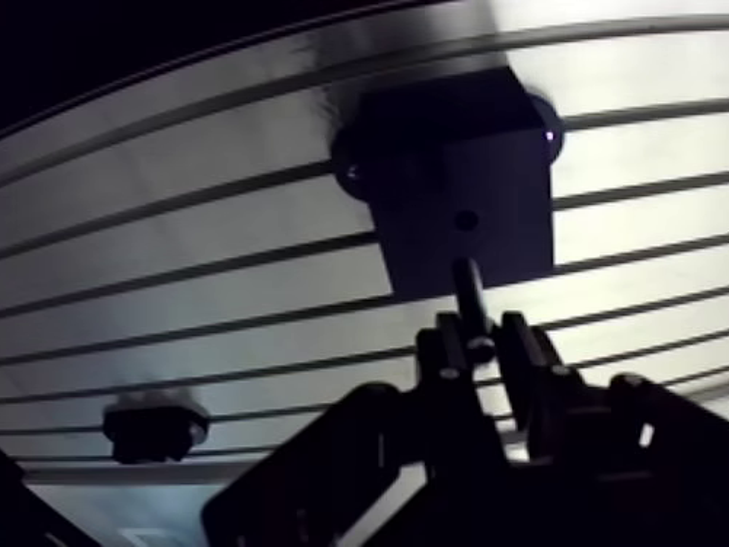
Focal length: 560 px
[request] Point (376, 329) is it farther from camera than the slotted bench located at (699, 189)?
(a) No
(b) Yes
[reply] b
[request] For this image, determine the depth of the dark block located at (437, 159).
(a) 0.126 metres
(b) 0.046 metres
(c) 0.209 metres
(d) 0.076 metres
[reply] c
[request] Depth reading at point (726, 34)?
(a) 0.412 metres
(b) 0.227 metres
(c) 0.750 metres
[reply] b
